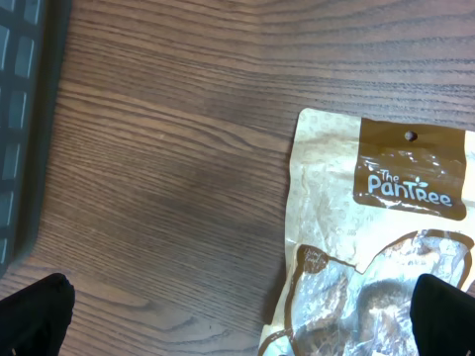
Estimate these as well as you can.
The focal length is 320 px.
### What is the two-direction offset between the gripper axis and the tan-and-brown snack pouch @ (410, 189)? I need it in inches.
right by 4.5 and down by 1.0

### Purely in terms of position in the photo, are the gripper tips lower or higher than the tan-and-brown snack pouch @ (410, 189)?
lower

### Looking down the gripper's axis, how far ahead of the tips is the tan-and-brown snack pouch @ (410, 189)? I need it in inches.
4.5

